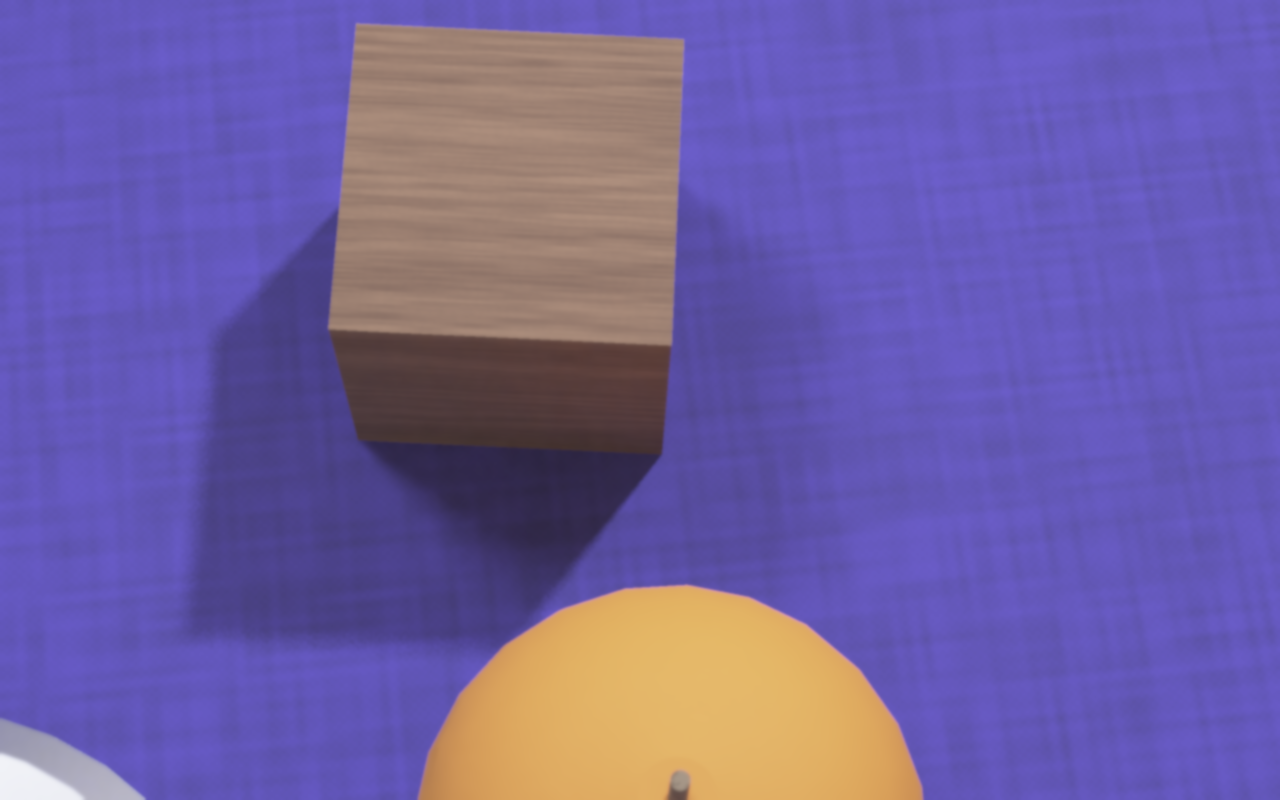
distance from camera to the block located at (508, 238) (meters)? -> 0.352
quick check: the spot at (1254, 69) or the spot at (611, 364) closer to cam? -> spot at (611, 364)
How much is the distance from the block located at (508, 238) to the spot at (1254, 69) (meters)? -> 0.139
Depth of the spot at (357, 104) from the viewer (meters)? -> 0.358
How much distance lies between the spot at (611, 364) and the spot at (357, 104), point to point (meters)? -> 0.052
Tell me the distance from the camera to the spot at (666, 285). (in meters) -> 0.350
